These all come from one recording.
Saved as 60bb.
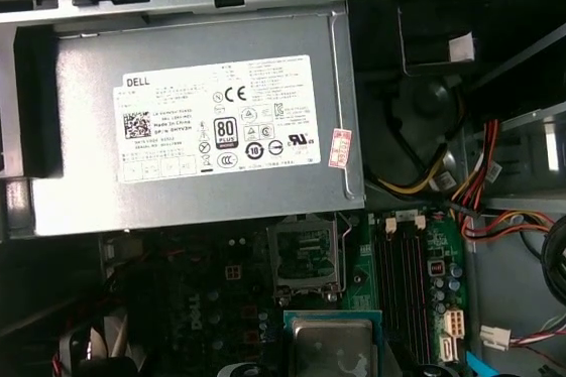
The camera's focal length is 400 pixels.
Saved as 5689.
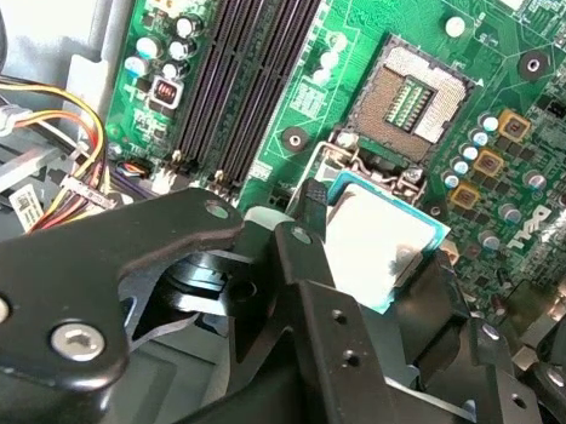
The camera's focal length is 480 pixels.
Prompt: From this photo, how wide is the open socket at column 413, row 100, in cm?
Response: Something like 4.1 cm.

